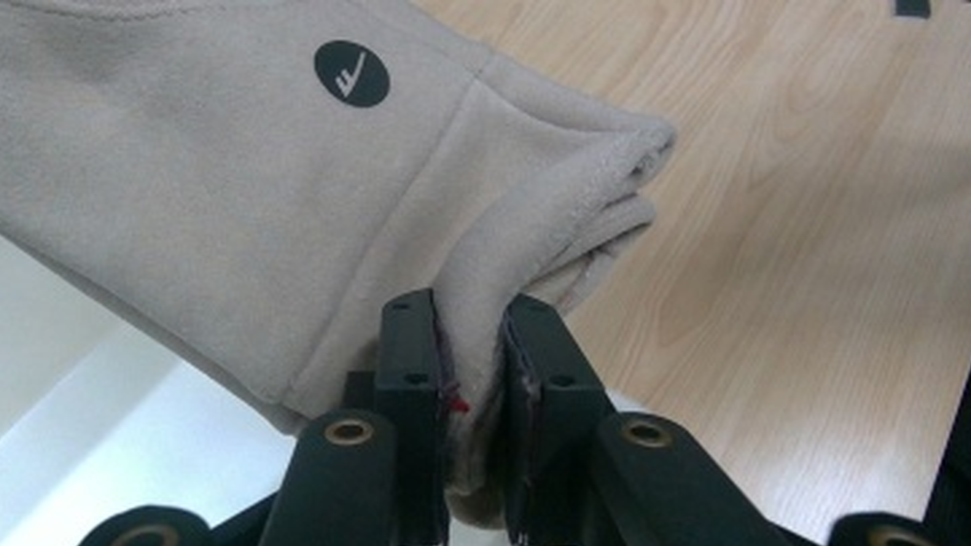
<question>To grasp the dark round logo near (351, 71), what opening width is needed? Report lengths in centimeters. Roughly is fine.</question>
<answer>2 cm.</answer>
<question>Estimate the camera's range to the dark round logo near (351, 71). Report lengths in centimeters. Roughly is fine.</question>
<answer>15 cm.</answer>
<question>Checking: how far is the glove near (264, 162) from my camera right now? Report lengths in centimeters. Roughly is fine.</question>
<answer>13 cm.</answer>
